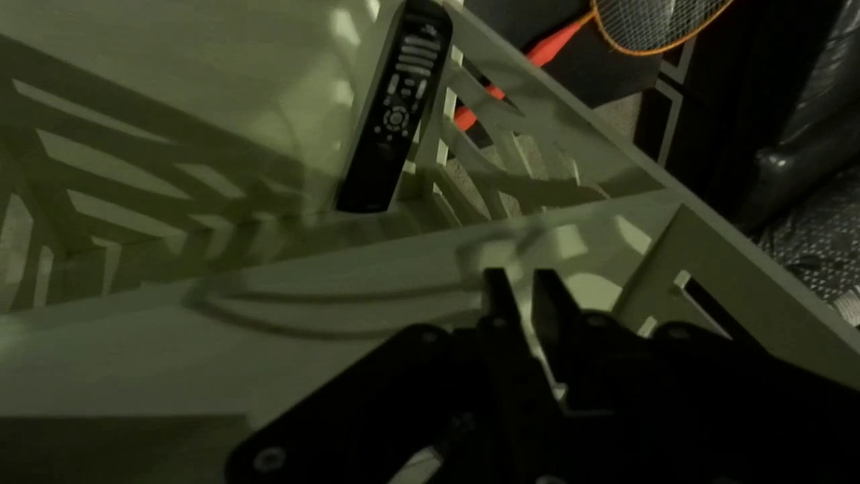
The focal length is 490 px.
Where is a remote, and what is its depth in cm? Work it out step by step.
Location: (396, 108)
Edge pixels: (369, 100), (421, 119)
Apparent size = √((421 - 369)² + (119 - 100)²) = 55 px
True size ≈ 5.6 cm
Depth = focal length · true size / apparent size = 490 · 5.6 / 55 = 49.9 cm
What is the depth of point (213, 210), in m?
0.510
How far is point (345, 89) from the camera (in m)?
0.473
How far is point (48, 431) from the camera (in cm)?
18.7
